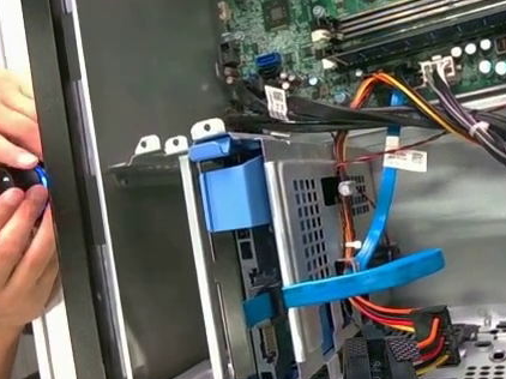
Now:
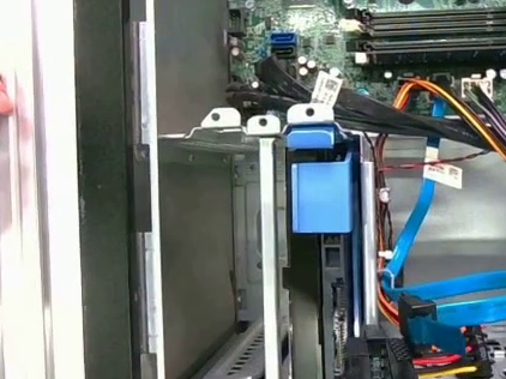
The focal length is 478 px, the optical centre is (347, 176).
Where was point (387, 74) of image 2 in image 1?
[358, 73]
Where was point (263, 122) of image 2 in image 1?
[175, 142]
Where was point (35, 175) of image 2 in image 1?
hidden
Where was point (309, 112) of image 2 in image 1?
[206, 127]
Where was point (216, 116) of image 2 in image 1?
[144, 144]
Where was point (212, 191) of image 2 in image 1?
hidden
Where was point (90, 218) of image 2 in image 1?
[61, 238]
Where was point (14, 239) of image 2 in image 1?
hidden
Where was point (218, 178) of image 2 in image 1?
hidden
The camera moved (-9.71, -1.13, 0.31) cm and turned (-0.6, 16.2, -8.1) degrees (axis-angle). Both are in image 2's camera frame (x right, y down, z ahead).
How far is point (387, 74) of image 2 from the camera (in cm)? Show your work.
Match in image 1: (358, 73)
Lens distortion: small
With the camera's turn undone = (358, 73) rotated by (0.6, -16.2, 8.1) degrees = (236, 57)
Shift in x = 236 - 387 = -151 px
Pixels from centre = 236 - 347 = -111 px
Depth = (focal length * move right - pixels from centre * move ahead) / shift = (478 * (-9.71) - (-111) * 0.31) / (-151) = (-4641.38 - (-34.41)) / (-151) = -4606.97 / (-151) = 30.5 cm
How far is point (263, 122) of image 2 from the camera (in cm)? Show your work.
Match in image 1: (175, 142)
Lens distortion: small
With the camera's turn undone = (175, 142) rotated by (0.6, -16.2, 8.1) degrees = (9, 93)
Shift in x = 9 - 263 = -254 px
Pixels from centre = 9 - 347 = -338 px
Depth = (focal length * move right - pixels from centre * move ahead) / shift = (478 * (-9.71) - (-338) * 0.31) / (-254) = (-4641.38 - (-104.78)) / (-254) = -4536.6 / (-254) = 17.9 cm
